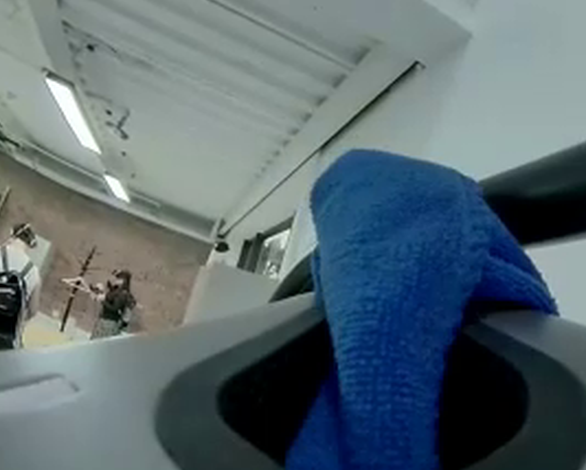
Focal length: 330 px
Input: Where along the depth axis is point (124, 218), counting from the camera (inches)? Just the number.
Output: 215.7
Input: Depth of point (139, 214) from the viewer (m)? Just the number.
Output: 5.397
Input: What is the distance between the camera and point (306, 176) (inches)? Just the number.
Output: 87.0
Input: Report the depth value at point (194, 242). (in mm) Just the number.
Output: 5824
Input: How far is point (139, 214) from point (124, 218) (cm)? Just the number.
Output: 31.7
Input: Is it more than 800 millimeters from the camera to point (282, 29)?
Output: Yes
